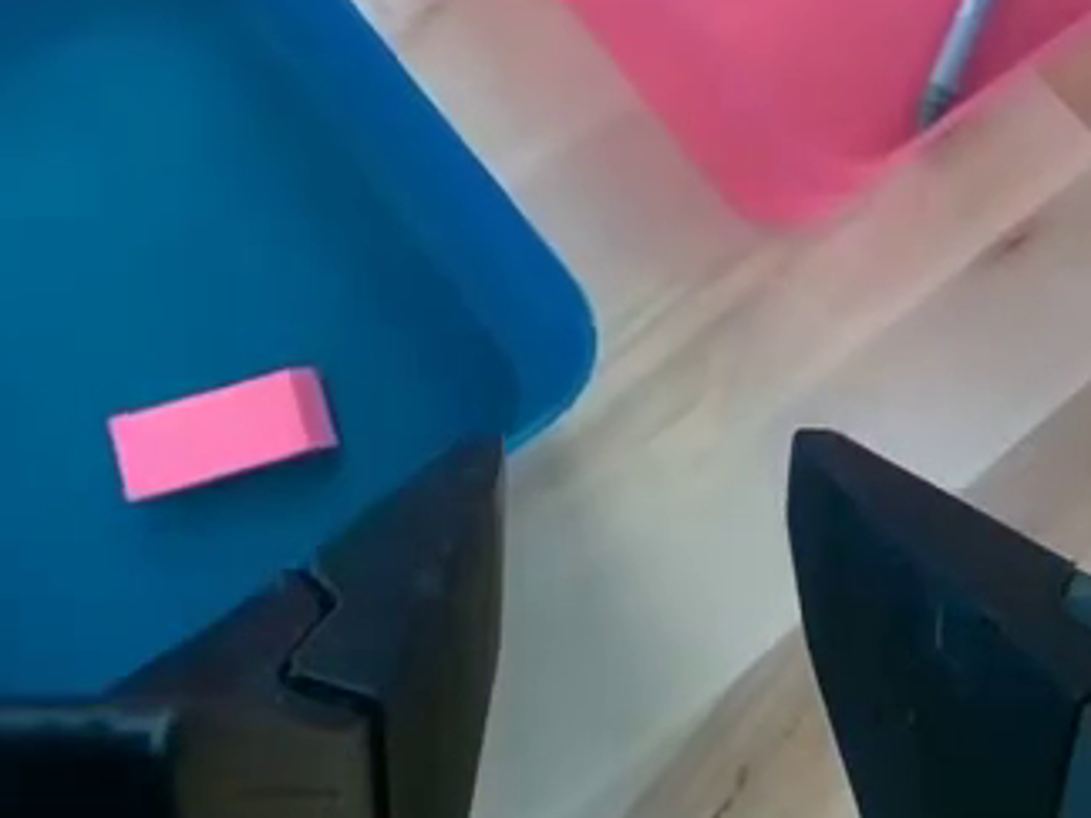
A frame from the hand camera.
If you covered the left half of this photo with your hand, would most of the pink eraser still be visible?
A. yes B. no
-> B.
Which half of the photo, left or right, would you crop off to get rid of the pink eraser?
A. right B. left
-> B.
